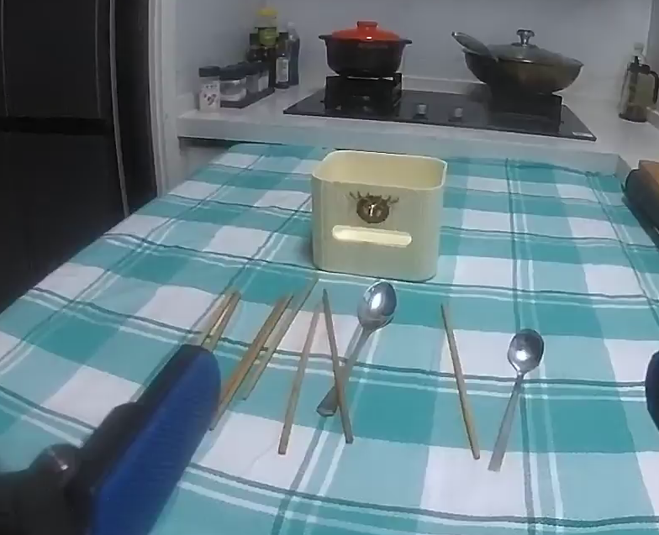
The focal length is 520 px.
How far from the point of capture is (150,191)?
1211 mm

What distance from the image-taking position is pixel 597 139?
1034 mm

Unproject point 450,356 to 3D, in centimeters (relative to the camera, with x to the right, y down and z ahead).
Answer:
(11.8, 9.1, 50.2)

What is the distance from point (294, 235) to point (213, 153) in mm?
567

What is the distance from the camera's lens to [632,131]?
44.93 inches

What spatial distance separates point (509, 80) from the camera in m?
1.124

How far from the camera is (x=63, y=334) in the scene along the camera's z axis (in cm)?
52.3

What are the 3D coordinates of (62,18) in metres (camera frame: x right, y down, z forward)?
(-0.715, -0.586, 1.083)

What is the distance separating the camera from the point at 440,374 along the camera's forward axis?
478 millimetres

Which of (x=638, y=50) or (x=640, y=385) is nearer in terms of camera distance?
(x=640, y=385)

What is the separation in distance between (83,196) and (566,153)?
120.8cm

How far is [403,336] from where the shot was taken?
21.03 inches

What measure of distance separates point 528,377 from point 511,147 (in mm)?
676

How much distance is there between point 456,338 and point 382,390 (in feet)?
0.375

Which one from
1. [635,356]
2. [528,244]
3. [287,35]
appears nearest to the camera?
[635,356]

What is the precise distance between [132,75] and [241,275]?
711 millimetres

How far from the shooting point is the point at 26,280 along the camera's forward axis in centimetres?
153.3

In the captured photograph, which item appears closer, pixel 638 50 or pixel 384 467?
pixel 384 467

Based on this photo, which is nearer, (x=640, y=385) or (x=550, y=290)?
(x=640, y=385)

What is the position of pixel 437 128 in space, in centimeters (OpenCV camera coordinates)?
(23.6, -30.8, 109.6)

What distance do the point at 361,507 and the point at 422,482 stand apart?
5.2 cm

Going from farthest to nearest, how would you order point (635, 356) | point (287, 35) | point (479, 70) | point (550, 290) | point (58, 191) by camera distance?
point (287, 35)
point (58, 191)
point (479, 70)
point (550, 290)
point (635, 356)

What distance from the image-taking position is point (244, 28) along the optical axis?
4.633 feet
